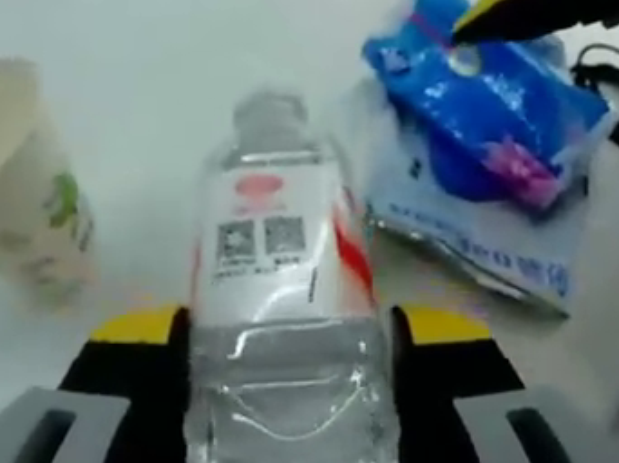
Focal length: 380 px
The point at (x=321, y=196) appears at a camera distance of 11.5cm.
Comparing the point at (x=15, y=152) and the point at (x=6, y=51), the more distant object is the point at (x=6, y=51).
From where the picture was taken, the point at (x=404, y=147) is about 18.2cm away.
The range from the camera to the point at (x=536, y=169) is 15.2cm.
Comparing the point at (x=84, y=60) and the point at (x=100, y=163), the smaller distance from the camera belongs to the point at (x=100, y=163).
